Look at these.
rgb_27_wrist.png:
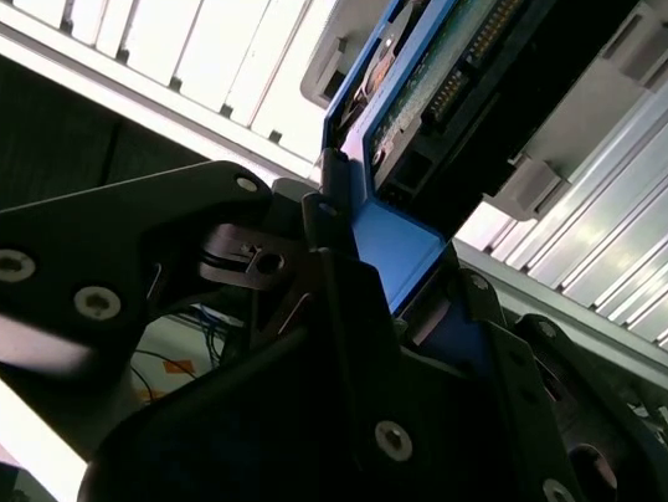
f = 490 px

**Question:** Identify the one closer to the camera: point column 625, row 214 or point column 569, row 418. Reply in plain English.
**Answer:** The nearer one is point column 569, row 418.

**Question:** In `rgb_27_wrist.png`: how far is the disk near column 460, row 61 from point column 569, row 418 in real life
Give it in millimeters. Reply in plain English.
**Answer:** 84 millimeters or so.

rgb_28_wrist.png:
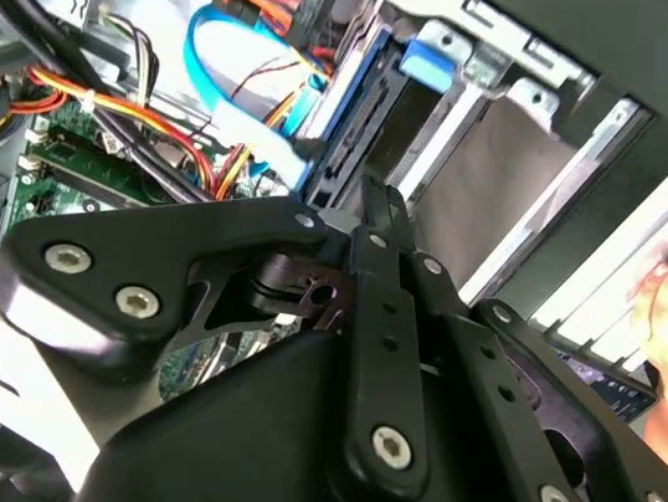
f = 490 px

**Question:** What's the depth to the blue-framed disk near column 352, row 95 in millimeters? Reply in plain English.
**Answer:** Close to 168 millimeters.

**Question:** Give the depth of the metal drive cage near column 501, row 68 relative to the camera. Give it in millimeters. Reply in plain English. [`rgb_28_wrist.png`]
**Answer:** The depth is 153 millimeters.

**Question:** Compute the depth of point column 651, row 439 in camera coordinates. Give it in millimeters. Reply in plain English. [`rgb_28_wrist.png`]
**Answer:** It's 488 millimeters away.

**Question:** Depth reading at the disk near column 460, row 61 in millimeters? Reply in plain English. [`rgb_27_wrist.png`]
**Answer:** I'd estimate 117 millimeters.

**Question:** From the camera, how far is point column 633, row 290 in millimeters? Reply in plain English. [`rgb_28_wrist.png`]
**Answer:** Roughly 392 millimeters.

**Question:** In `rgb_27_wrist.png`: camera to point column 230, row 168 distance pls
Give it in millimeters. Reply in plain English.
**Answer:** 114 millimeters.

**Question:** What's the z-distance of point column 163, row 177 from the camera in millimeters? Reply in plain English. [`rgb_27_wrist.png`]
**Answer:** Estimated at 101 millimeters.

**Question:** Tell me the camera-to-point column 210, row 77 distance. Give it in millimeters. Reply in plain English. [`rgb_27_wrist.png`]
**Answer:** Roughly 347 millimeters from the viewpoint.

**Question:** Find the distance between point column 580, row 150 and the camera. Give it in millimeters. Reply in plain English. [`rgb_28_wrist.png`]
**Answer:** 157 millimeters from the camera.

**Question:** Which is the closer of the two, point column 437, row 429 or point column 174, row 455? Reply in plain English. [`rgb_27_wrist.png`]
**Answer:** Point column 174, row 455 is closest.

